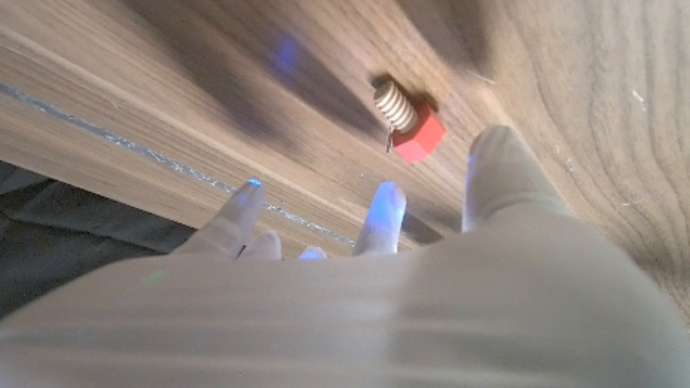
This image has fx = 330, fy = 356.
- Which of the two, the spot at pixel 607,162 or the spot at pixel 31,226, is further from the camera?
- The spot at pixel 31,226.
- closer one? the spot at pixel 67,69 / the spot at pixel 653,251
- The spot at pixel 67,69.
- What distance is there between the spot at pixel 31,226 and the spot at pixel 546,58? Measure in centimetres. Round it.
- 56 centimetres.
